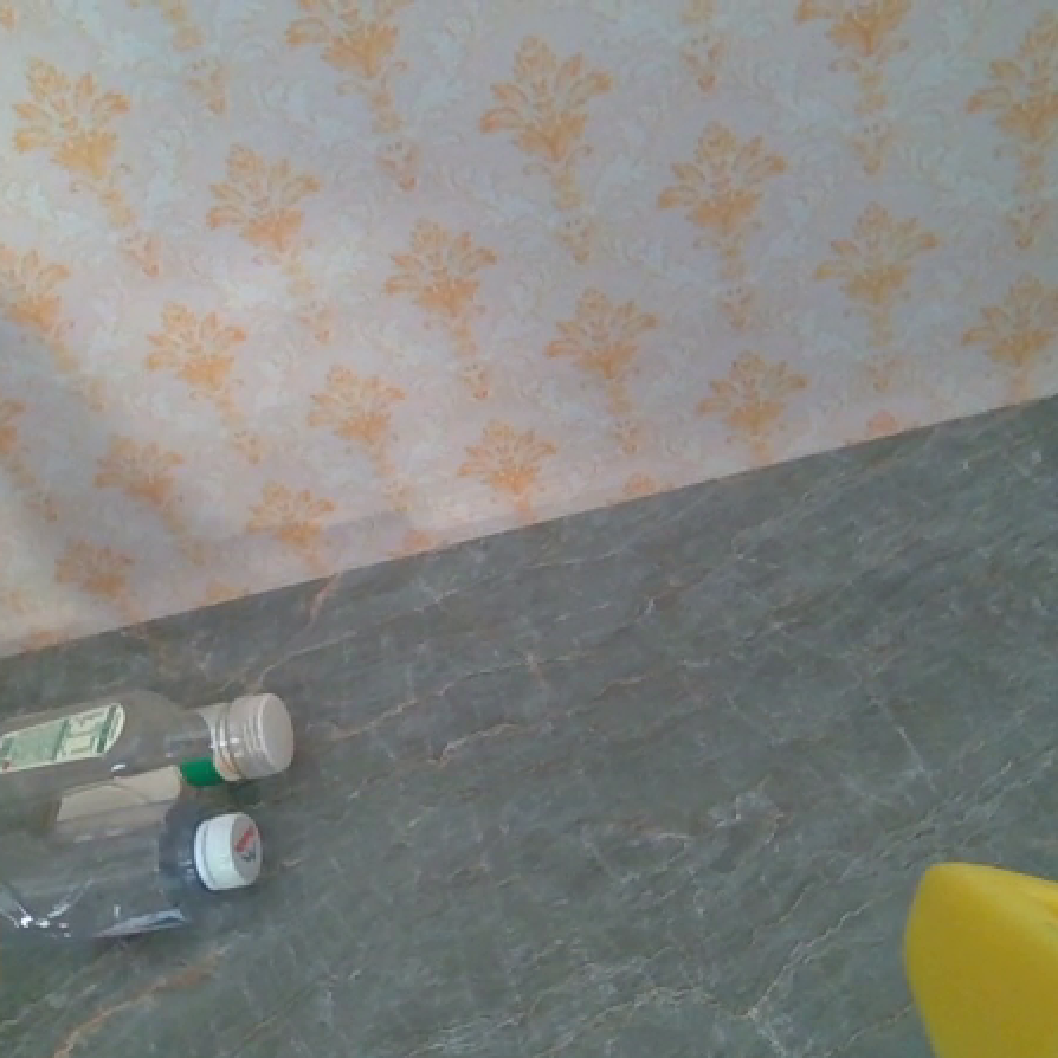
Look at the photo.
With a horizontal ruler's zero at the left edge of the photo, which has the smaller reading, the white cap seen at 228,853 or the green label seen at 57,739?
The green label
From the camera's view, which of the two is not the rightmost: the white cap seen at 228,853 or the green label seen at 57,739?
The green label
